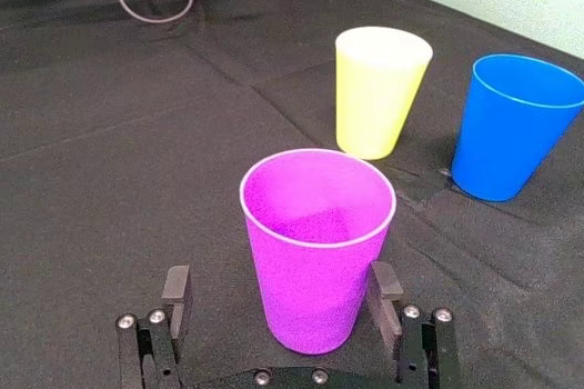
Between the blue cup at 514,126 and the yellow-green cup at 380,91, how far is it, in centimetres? 7.9cm
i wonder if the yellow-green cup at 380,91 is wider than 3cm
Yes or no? Yes
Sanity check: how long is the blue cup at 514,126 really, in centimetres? 9.4cm
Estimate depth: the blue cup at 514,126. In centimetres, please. 25.0cm
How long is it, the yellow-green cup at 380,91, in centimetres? 9.6cm
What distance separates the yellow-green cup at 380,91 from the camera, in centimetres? 28.3cm
